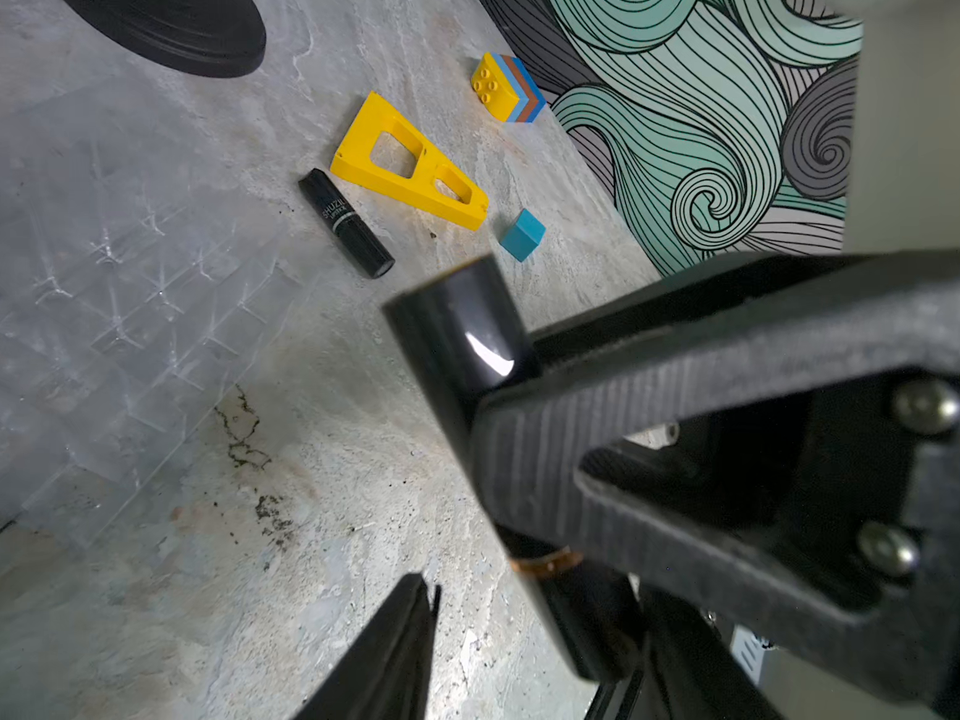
Tell the distance of the fingers tips to the blue block at column 525, row 234. Measure in centimeters. Roughly is fine. Don't use digits. Thirty-three centimetres.
